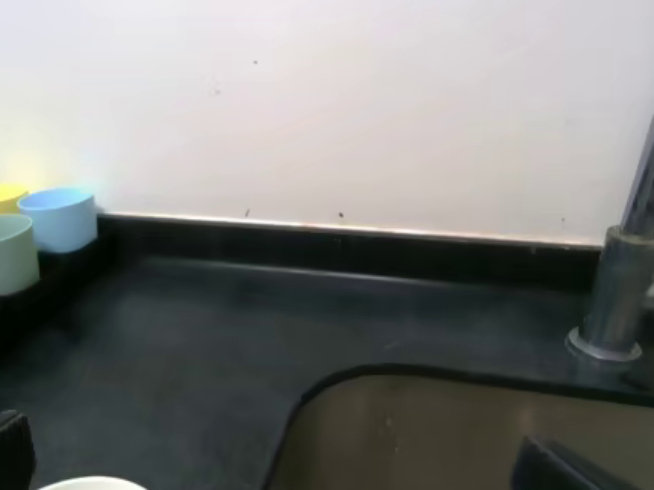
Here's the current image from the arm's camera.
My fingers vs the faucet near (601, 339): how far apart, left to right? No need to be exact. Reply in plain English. Roughly 24 centimeters right for the faucet near (601, 339).
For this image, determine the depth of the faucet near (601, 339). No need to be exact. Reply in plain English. 39 centimeters, roughly.
